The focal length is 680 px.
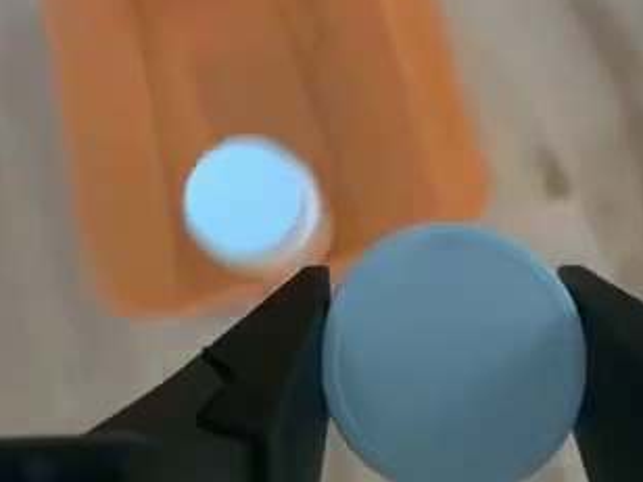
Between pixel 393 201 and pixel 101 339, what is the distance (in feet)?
0.42

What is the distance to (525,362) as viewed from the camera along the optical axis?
0.295 feet

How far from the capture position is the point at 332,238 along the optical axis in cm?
27.3

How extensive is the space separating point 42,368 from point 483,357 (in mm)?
231

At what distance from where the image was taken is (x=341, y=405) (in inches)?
3.65

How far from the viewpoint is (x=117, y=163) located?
0.945ft

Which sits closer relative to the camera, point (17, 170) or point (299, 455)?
point (299, 455)

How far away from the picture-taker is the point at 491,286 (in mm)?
91

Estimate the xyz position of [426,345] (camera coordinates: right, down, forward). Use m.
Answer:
(0.014, 0.014, 0.092)

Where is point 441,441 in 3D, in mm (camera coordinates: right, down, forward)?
(16, 26, 91)

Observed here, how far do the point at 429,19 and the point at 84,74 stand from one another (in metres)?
0.15

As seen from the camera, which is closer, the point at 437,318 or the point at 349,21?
the point at 437,318

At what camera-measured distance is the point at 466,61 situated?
278mm

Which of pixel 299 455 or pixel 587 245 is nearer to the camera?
pixel 299 455

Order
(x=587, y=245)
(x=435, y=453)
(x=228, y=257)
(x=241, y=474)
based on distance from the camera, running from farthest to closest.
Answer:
(x=587, y=245)
(x=228, y=257)
(x=435, y=453)
(x=241, y=474)

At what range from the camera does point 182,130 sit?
28.7 centimetres

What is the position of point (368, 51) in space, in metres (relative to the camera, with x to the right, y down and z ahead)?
(0.020, -0.081, 0.283)

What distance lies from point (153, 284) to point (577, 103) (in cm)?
18.7

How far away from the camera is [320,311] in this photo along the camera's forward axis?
9.4 centimetres

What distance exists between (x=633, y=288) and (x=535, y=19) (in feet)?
0.39

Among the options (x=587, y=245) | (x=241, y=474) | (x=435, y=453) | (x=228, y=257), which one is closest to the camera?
(x=241, y=474)

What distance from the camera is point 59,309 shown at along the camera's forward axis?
282mm

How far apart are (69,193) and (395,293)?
227 millimetres
